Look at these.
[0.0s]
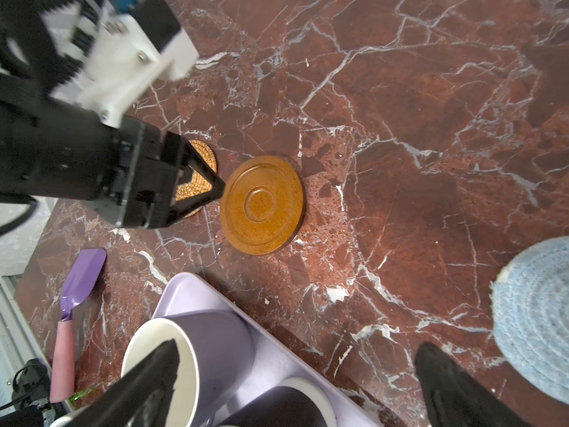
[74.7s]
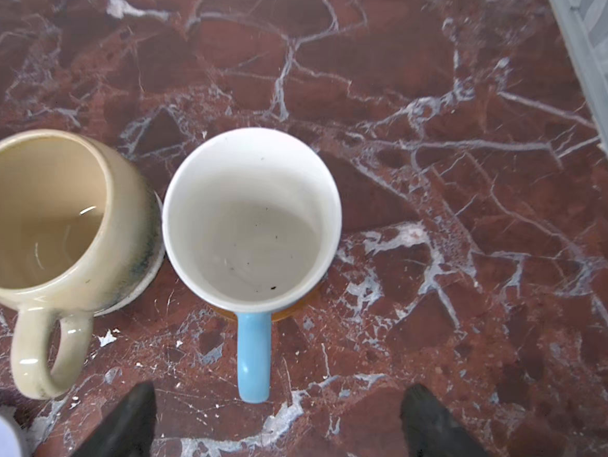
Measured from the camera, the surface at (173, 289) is 0.26 m away.
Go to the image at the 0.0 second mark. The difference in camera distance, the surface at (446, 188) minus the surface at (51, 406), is -0.16 m.
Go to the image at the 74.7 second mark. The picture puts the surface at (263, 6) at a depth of 0.33 m.
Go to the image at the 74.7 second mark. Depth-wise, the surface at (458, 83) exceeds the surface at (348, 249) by 0.05 m.
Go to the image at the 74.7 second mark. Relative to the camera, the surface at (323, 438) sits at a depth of 0.24 m.
